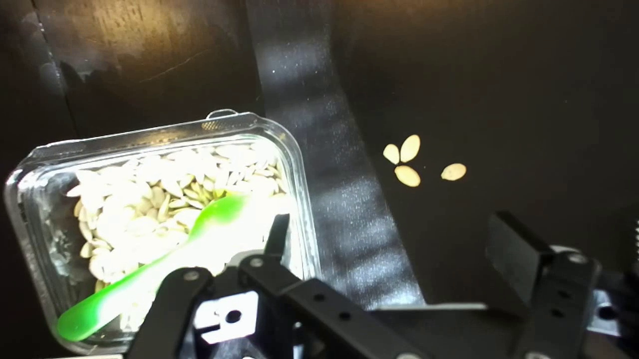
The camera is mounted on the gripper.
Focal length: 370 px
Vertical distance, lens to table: 11.3 inches.
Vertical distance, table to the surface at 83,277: 1.8 inches.
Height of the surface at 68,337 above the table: 3.1 inches.
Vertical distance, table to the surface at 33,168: 2.5 inches.
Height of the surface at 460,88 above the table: 0.0 inches.
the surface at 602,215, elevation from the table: 0.0 inches.
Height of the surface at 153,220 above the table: 1.5 inches.
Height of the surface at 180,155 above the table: 1.8 inches.
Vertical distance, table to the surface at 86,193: 1.6 inches.
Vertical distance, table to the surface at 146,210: 1.3 inches.
